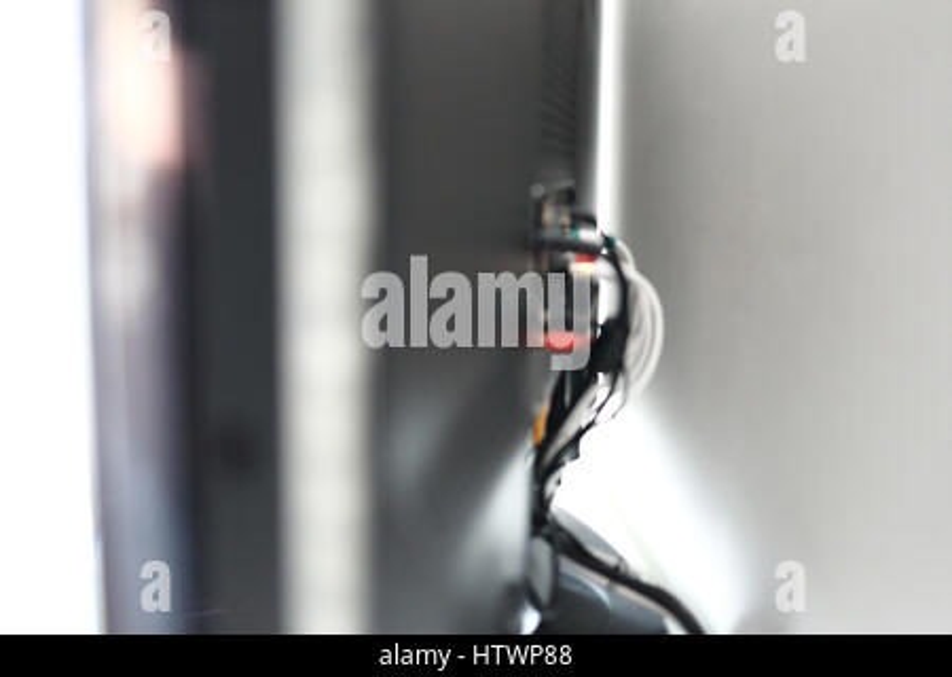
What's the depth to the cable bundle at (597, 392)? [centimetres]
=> 54.6cm.
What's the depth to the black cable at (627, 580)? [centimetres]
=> 50.2cm.
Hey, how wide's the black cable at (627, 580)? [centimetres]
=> 0.7cm.
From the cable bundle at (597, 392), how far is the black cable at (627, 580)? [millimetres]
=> 124mm.
